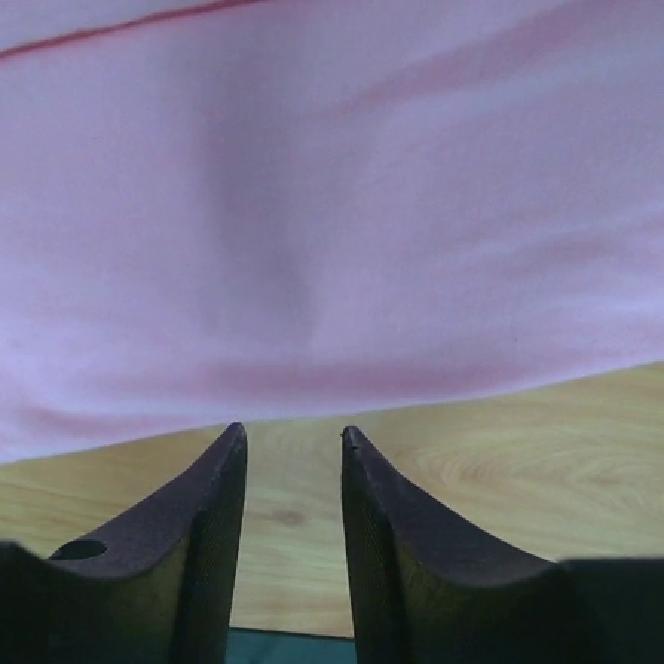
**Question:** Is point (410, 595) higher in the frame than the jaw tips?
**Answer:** no

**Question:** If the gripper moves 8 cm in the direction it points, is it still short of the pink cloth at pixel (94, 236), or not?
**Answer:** no

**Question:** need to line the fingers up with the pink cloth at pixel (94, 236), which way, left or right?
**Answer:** left

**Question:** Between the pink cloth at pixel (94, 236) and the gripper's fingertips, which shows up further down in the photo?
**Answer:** the gripper's fingertips

